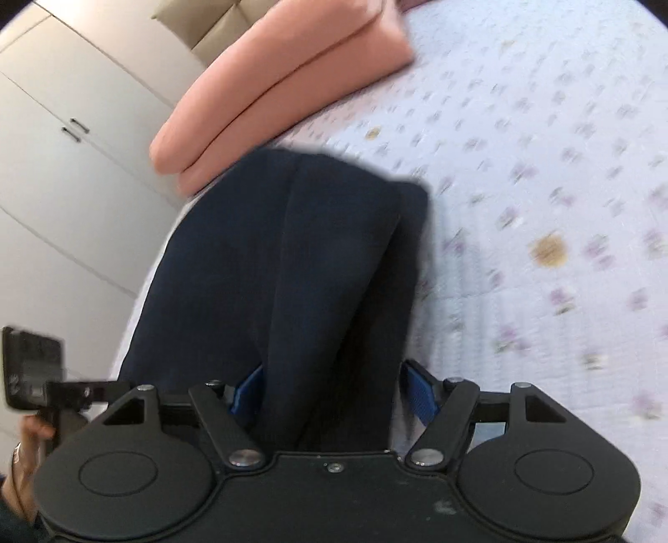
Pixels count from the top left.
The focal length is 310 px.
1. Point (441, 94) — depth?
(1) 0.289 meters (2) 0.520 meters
(1) 0.289 meters
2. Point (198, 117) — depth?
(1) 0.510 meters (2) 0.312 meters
(1) 0.510 meters
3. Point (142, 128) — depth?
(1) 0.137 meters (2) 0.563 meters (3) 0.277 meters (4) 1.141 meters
(4) 1.141 meters
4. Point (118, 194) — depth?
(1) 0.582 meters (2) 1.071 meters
(2) 1.071 meters
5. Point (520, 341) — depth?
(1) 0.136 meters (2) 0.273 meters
(1) 0.136 meters
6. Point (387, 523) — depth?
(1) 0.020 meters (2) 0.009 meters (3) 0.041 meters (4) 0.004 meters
(3) 0.041 meters
